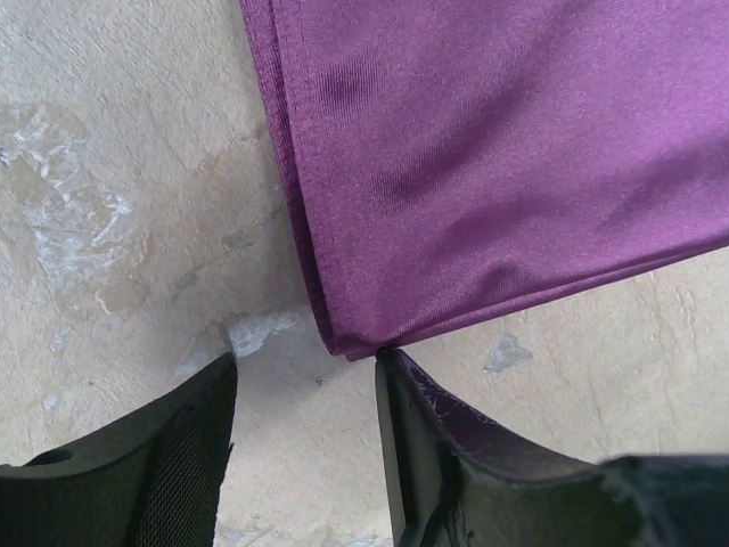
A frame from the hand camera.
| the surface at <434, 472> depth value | 79 mm. |
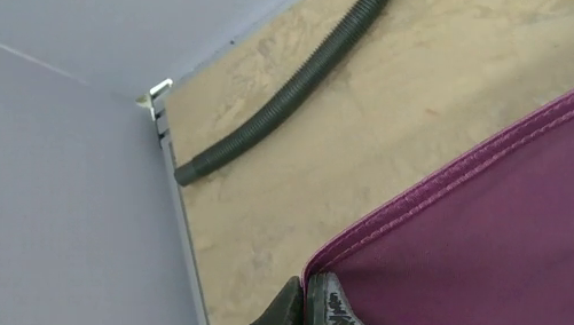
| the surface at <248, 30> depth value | 557 mm. |
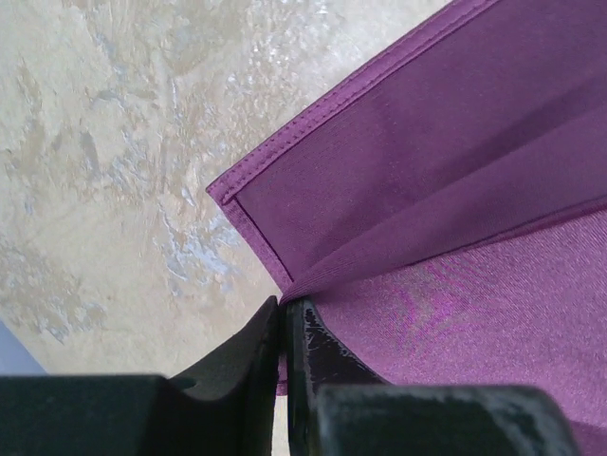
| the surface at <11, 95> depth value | 205 mm. |
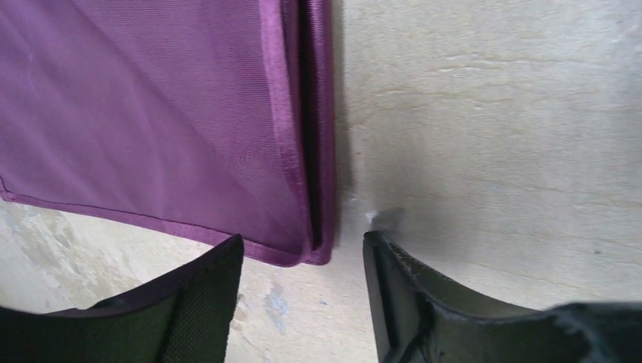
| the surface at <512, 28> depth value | 102 mm. |
